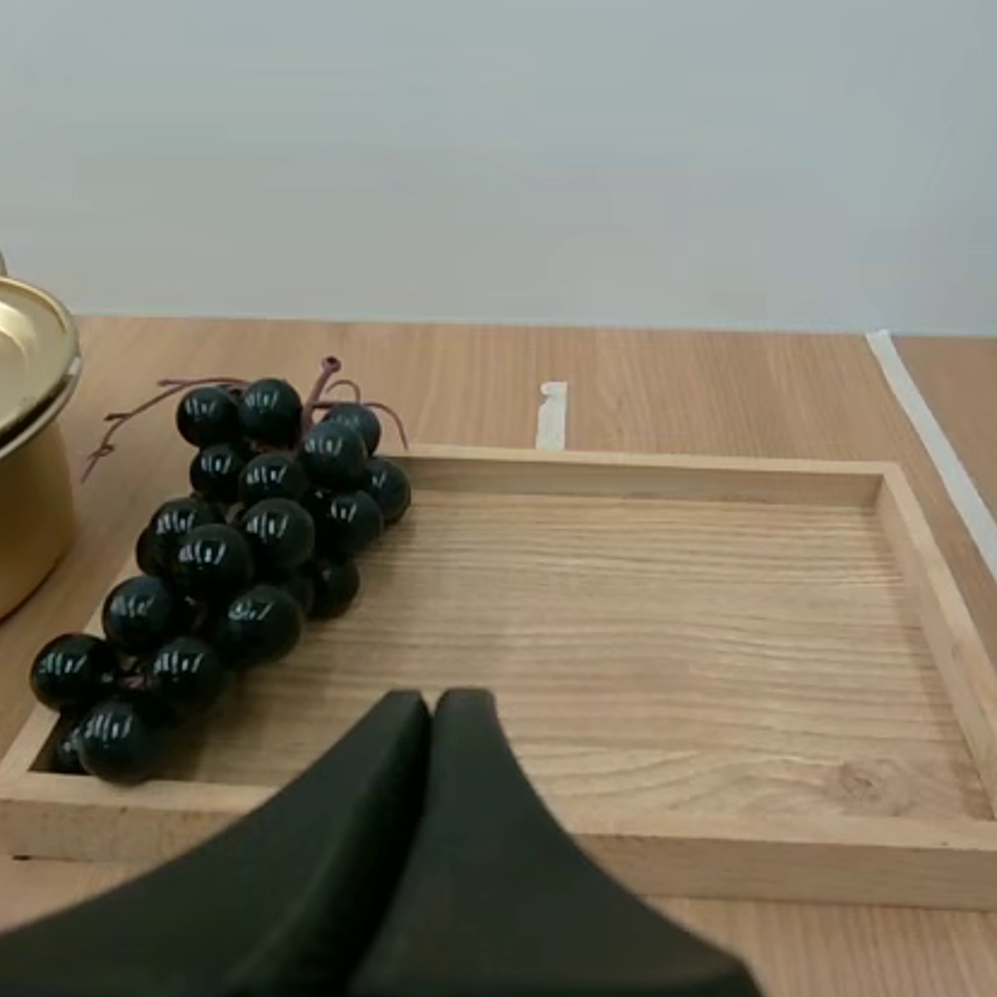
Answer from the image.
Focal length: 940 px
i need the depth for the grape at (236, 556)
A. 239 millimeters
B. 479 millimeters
A. 239 millimeters
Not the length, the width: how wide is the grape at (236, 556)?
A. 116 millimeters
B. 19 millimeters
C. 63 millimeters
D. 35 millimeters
B. 19 millimeters
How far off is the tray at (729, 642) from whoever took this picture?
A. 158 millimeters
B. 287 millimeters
B. 287 millimeters
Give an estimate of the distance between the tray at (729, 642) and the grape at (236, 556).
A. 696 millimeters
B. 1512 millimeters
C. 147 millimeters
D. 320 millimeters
C. 147 millimeters
